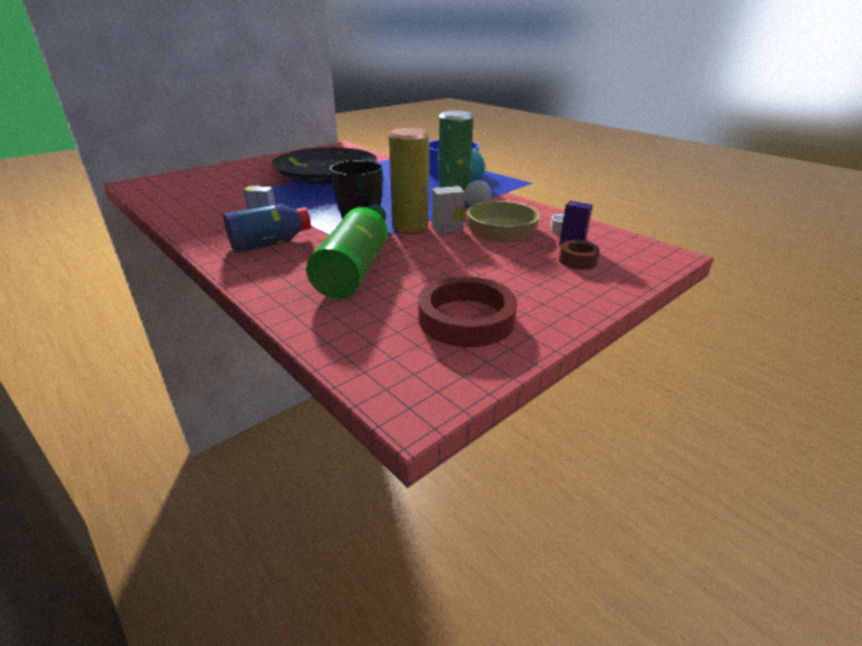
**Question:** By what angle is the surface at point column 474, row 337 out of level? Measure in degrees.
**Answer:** 90

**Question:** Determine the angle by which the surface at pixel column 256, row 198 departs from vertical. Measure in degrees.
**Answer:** 1

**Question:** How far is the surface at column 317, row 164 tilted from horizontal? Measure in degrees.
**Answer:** 2

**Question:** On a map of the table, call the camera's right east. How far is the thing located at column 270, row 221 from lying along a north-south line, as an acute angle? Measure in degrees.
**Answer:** 58

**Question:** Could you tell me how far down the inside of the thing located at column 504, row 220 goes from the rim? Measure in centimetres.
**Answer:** 2

